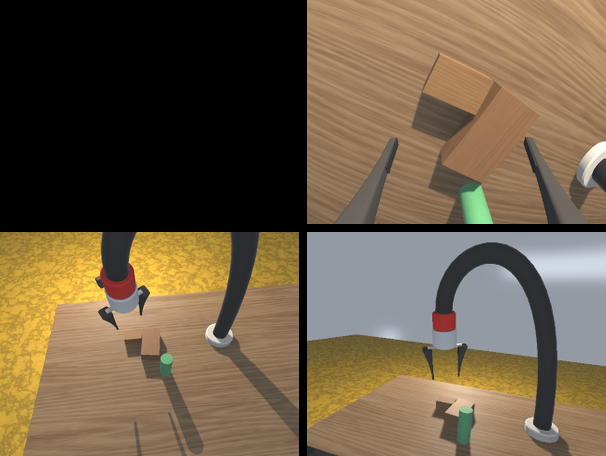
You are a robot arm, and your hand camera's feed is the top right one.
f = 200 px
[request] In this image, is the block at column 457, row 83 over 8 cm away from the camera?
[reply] Yes.
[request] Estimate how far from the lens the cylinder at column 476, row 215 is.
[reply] 21.9 cm.
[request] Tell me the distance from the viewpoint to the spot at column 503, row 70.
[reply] 21.7 cm.
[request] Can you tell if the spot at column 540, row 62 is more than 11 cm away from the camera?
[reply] Yes.
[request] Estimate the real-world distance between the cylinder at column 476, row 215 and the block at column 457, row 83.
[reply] 15.4 cm.
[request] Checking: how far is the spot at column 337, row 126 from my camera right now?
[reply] 22.0 cm.
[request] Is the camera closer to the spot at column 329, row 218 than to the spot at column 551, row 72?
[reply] No.
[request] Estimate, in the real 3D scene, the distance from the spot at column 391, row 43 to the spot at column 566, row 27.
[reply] 20.4 cm.
